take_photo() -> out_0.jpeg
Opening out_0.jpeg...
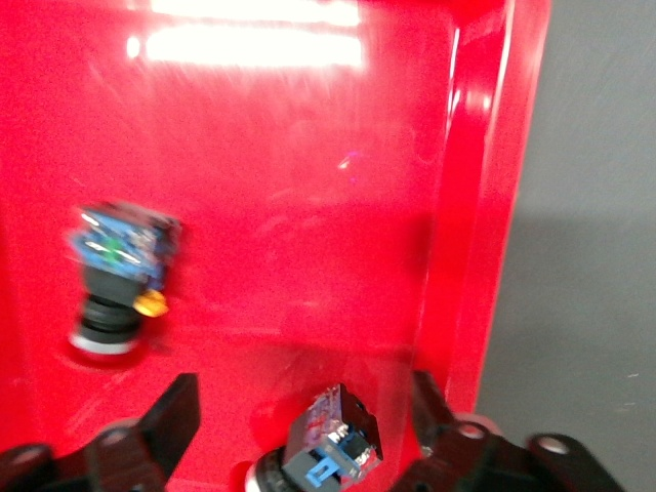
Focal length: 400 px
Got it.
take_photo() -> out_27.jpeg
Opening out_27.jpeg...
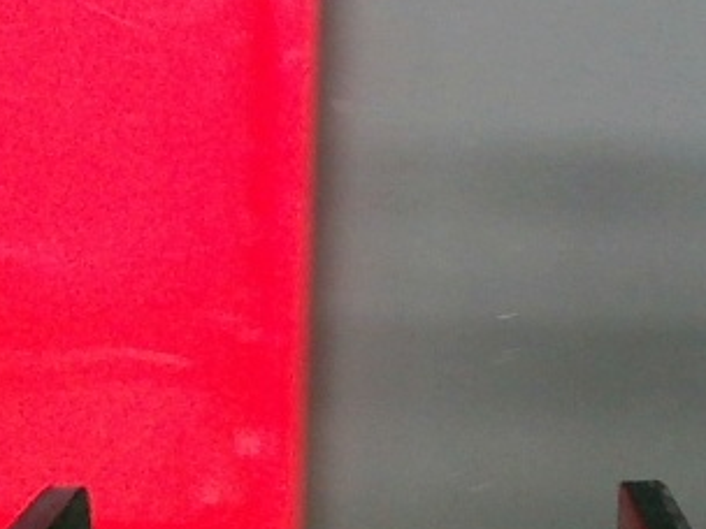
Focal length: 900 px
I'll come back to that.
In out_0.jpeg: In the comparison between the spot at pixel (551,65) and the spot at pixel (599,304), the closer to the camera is the spot at pixel (551,65).
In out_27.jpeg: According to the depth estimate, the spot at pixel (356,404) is 16.0 inches from the camera.
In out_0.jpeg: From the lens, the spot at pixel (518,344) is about 7.8 inches away.
